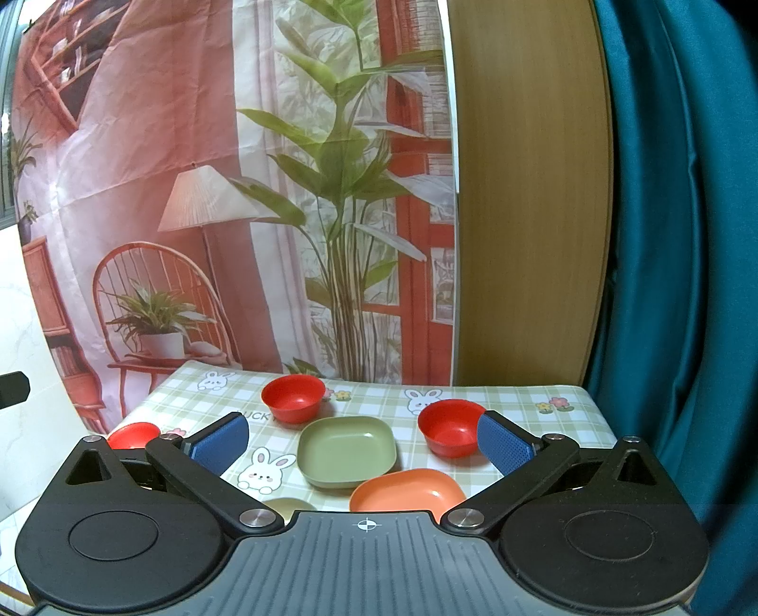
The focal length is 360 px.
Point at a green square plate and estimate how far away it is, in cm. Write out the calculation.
Position in the image: (345, 450)
Edges: (296, 454), (398, 451)
Apparent size = sqrt((398 - 296)^2 + (454 - 451)^2) = 102 px
Physical size ≈ 15.7 cm
Depth = focal length * physical size / apparent size = 360 * 15.7 / 102 = 55.4 cm
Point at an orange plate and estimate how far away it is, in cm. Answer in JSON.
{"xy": [407, 490], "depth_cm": 45.5}
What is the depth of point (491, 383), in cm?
75.8
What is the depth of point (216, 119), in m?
0.553
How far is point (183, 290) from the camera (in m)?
0.749
